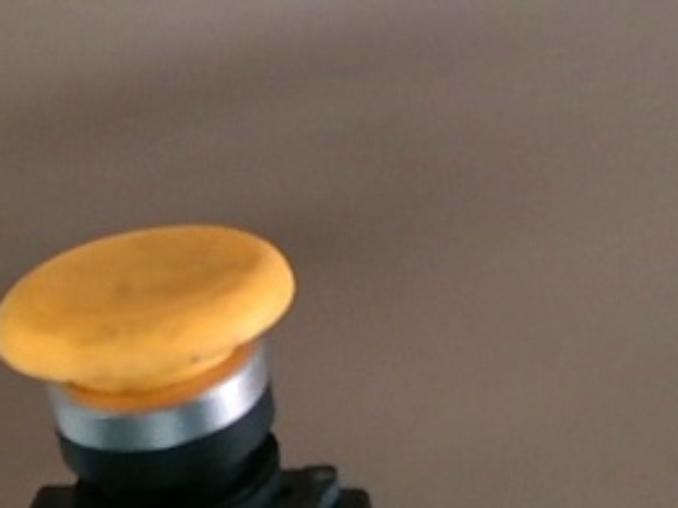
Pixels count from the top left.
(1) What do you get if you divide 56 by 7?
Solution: Dividing 56 by 7 gives 8.
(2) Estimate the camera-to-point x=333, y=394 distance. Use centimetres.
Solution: I'd say 50 cm.
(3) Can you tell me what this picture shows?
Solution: A yellow-orange mushroom-shaped push button with a silver ring and a black base stands in front of a plain, blurry brownish-grey background.
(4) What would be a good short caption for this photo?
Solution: Yellow-orange mushroom-shaped push button
